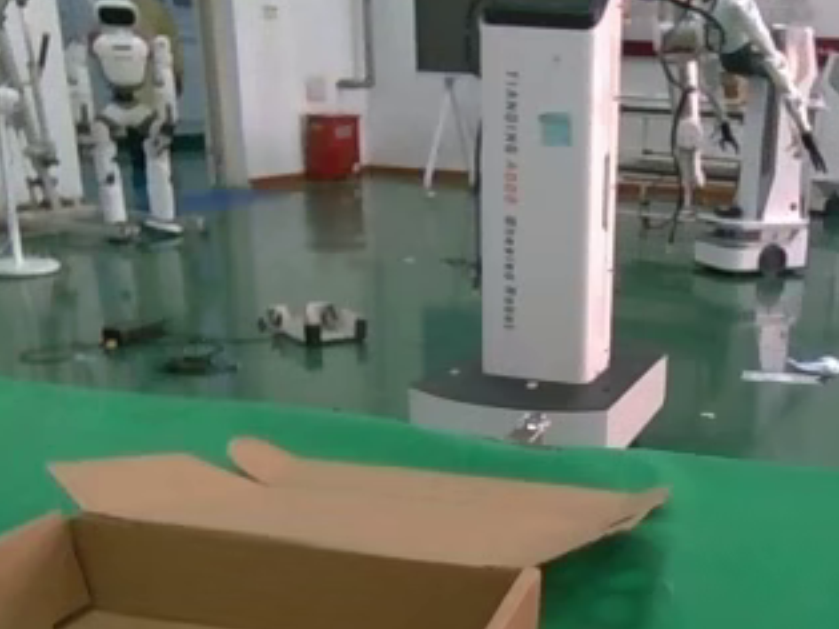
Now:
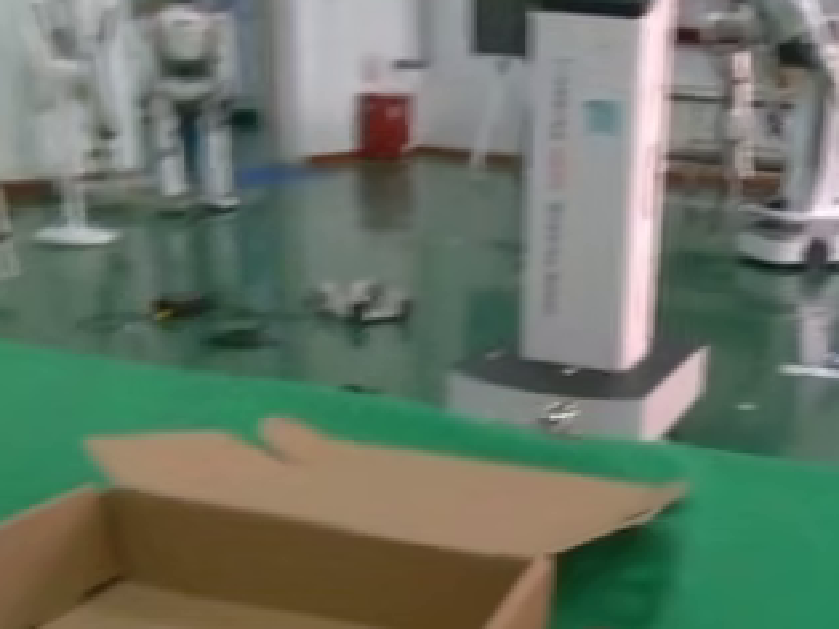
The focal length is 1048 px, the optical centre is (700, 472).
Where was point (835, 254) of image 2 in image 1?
[790, 260]
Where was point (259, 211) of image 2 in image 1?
[206, 236]
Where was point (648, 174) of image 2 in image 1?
[603, 186]
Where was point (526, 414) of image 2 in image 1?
[496, 427]
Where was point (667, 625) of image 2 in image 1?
out of view
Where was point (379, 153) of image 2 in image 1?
[327, 174]
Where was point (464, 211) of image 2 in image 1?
[416, 230]
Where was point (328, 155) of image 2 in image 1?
[275, 178]
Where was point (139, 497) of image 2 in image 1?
[109, 521]
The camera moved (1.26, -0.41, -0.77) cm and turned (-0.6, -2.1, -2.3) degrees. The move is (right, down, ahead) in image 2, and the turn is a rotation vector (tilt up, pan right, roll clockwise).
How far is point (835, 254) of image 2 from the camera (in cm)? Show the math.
Same point in image 1: (790, 260)
Lens distortion: small
With the camera's turn undone = (790, 260) rotated by (0.6, 2.1, 2.3) degrees = (838, 252)
Parallax in x = 838 - 835 = 3 px, too small to triangulate
Depth by eye ≈ 562.1 cm
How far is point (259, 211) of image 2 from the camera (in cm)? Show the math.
Same point in image 1: (206, 236)
Lens distortion: small
With the camera's turn undone = (206, 236) rotated by (0.6, 2.1, 2.3) degrees = (261, 210)
Parallax in x = 261 - 259 = 2 px, too small to triangulate
Depth by eye ≈ 598.6 cm
